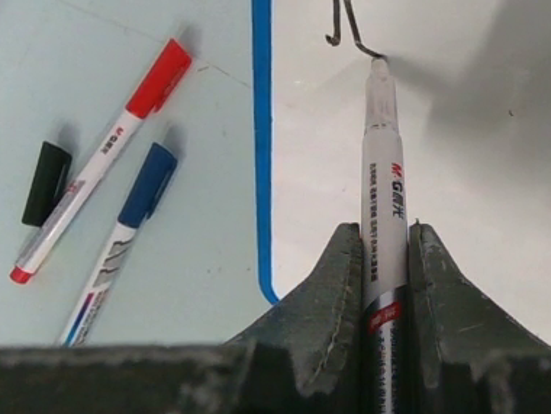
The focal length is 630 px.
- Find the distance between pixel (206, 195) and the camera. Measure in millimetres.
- approximately 319 millimetres
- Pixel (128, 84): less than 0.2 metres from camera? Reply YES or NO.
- NO
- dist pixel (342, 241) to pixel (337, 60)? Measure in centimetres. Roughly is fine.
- approximately 7 centimetres
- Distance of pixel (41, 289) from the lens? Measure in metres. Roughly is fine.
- approximately 0.34 metres
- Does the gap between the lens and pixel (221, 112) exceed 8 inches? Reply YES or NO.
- YES
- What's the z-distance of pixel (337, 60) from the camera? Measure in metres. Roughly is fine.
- approximately 0.18 metres
